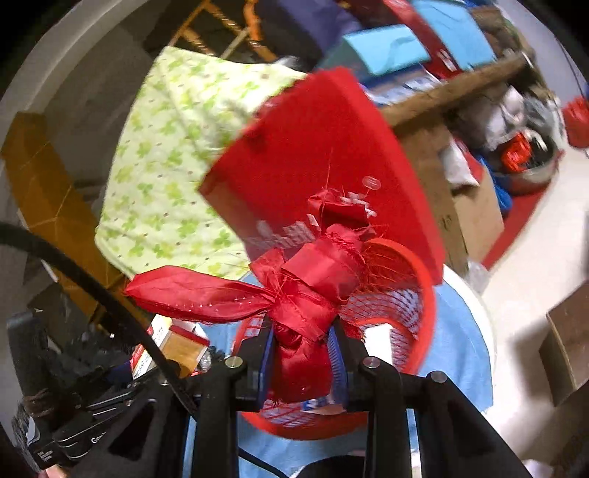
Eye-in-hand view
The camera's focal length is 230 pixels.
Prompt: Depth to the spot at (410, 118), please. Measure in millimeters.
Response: 381 millimeters

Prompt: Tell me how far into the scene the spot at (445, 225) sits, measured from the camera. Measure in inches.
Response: 19.5 inches

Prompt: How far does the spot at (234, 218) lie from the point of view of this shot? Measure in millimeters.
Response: 364 millimeters

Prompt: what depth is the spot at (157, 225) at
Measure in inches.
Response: 41.9 inches

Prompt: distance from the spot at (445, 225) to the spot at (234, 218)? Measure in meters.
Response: 0.508 meters

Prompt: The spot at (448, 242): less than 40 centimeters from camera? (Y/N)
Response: N

